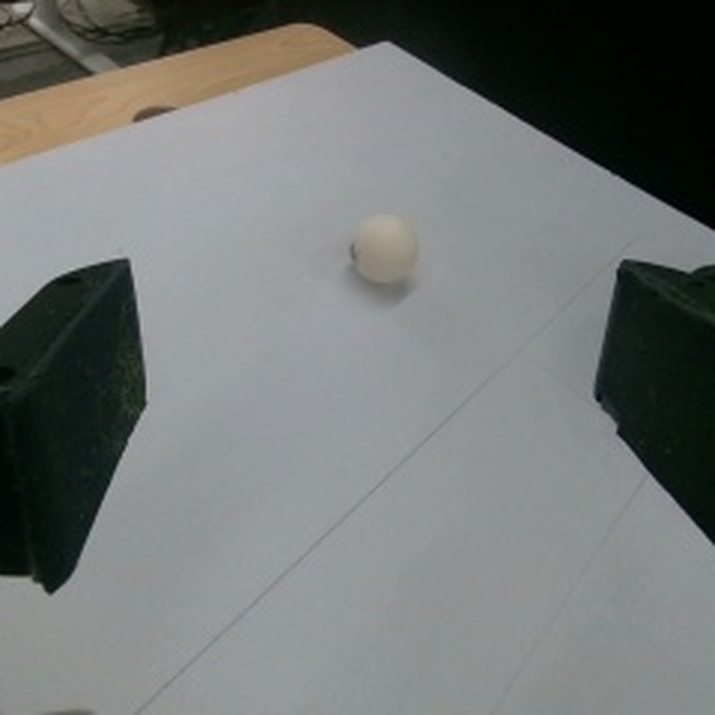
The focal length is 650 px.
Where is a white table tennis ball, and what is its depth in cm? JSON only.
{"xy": [385, 242], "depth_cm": 36.2}
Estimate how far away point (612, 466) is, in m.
0.33
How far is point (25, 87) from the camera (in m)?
1.69
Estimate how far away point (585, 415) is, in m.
0.35
